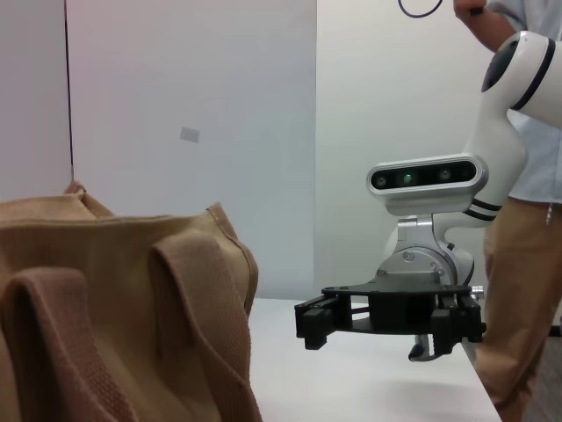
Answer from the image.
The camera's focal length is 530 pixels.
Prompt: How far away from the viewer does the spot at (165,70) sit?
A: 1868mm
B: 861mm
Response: B

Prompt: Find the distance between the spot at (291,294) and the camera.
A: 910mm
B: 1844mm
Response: A

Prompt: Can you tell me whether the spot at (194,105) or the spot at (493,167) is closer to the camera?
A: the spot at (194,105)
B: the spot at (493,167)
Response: B

